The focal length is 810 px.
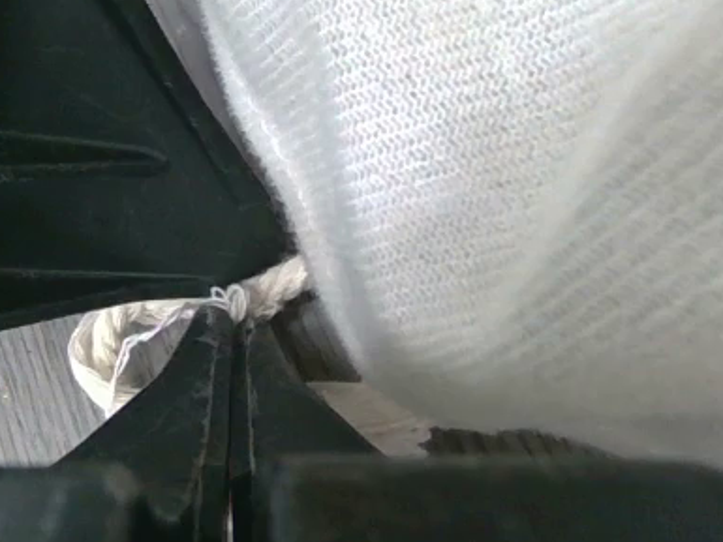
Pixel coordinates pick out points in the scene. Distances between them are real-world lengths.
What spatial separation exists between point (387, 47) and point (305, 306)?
0.283ft

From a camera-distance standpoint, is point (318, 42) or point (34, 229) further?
point (34, 229)

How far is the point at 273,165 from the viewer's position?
80mm

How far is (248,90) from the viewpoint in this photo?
79mm

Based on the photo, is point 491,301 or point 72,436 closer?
point 491,301

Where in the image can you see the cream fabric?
(590, 94)

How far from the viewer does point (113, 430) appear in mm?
88

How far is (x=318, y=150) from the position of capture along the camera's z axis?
7.4cm

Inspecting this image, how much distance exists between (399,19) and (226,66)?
0.070 feet

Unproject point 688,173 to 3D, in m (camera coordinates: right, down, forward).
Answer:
(0.020, -0.006, 0.054)

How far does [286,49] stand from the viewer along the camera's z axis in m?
0.073

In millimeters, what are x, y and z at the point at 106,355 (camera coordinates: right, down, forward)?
(-49, 16, 151)

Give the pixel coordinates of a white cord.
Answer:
(109,347)

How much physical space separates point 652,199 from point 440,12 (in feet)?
0.073

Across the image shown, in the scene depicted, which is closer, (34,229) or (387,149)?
(387,149)

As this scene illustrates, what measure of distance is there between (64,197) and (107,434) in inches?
1.61

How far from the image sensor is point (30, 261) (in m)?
0.114

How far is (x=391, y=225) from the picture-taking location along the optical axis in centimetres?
7.0

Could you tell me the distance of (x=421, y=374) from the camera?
0.238 feet
